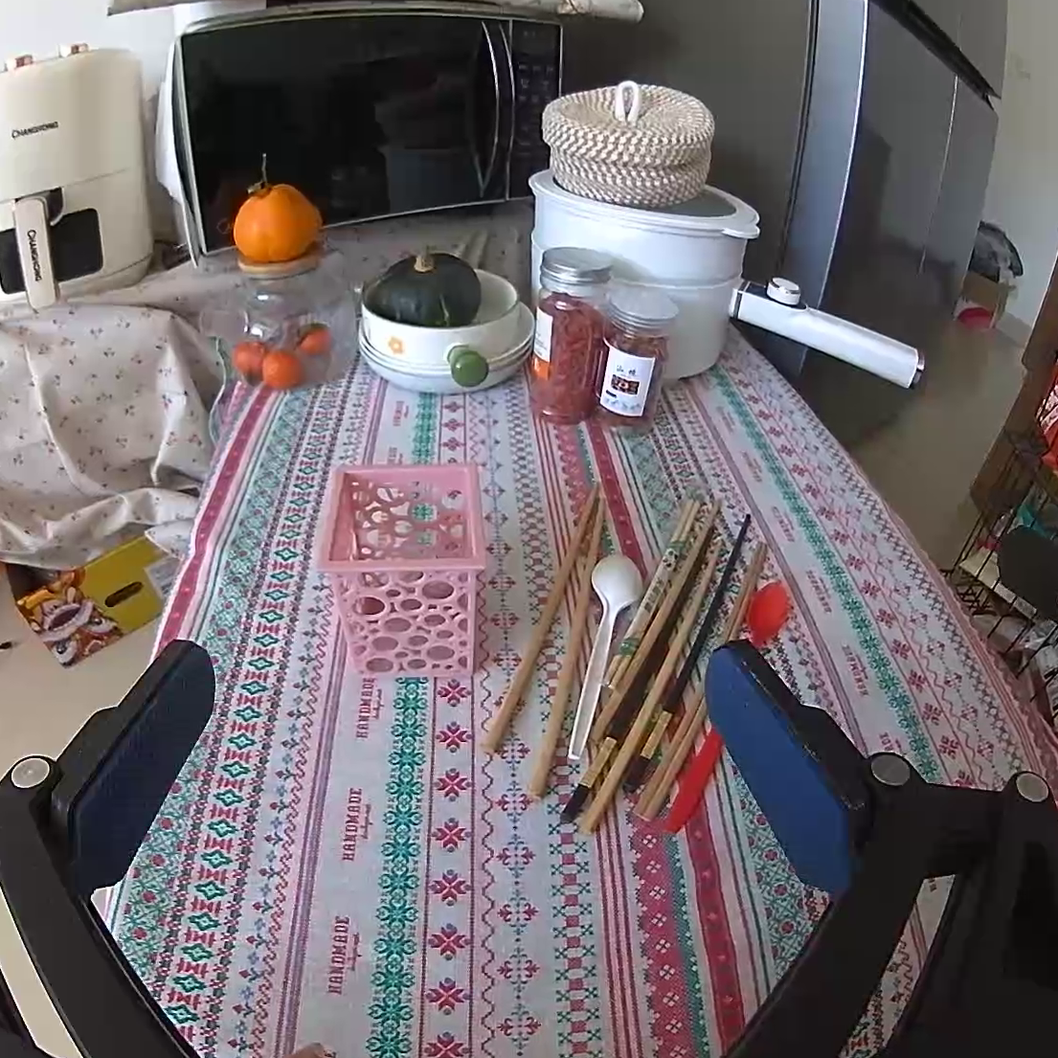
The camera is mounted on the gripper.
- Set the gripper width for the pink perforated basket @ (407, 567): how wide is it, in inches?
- roughly 2.9 inches
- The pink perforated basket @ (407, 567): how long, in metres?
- roughly 0.116 metres
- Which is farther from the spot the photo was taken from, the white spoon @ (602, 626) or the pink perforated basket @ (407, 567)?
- the white spoon
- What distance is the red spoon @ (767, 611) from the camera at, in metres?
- roughly 0.341 metres
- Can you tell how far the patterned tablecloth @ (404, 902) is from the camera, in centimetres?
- roughly 21.9 centimetres
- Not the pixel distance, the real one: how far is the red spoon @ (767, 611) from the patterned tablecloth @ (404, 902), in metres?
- roughly 0.279 metres
